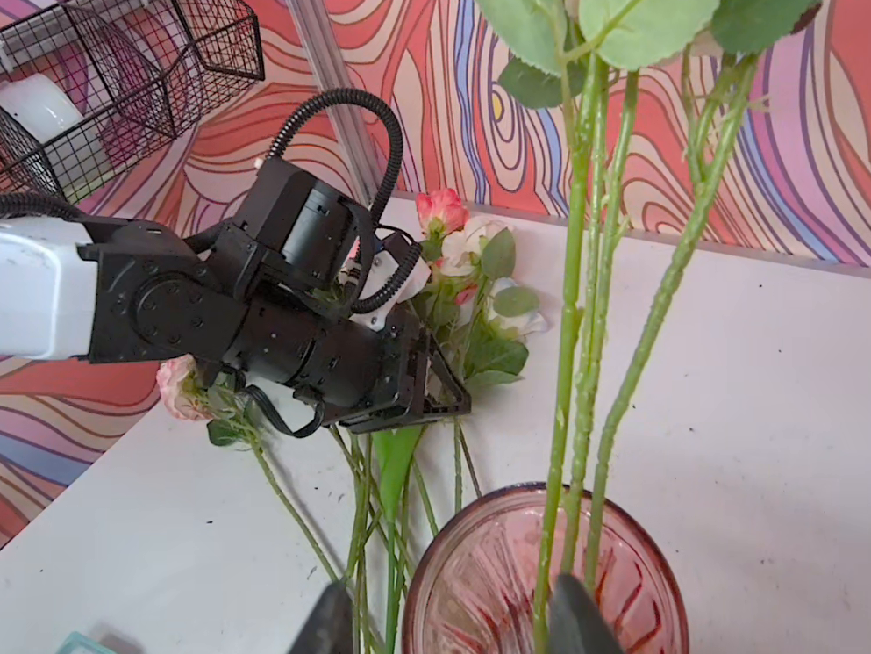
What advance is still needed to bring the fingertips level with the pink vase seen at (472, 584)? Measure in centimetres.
9.7 centimetres.
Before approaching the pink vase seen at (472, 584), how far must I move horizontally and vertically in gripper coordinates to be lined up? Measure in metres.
Right 0.015 metres; down 0.124 metres.
